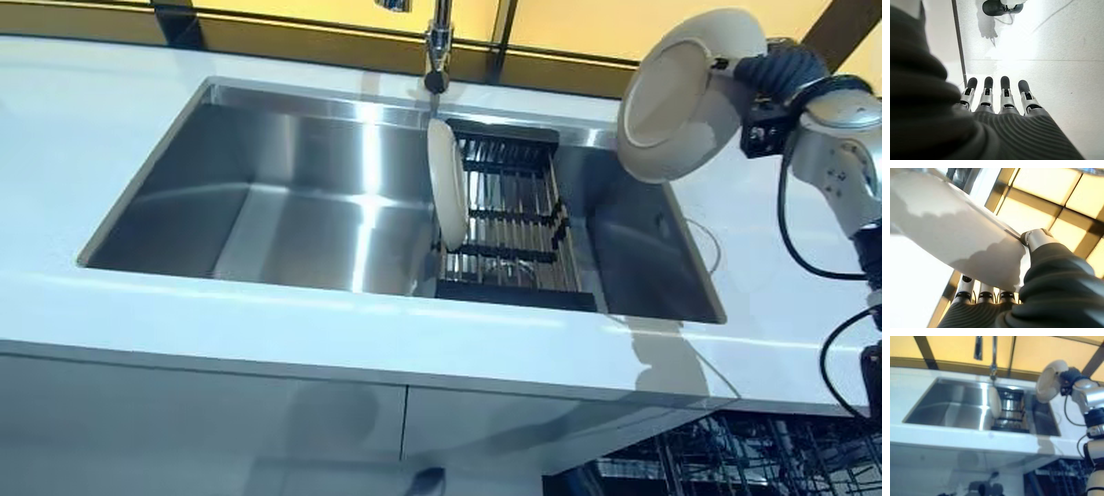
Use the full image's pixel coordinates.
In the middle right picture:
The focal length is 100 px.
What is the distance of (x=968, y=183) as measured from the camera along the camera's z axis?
31.3 cm

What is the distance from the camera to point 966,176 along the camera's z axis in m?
0.304

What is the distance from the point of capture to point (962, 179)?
0.309 metres
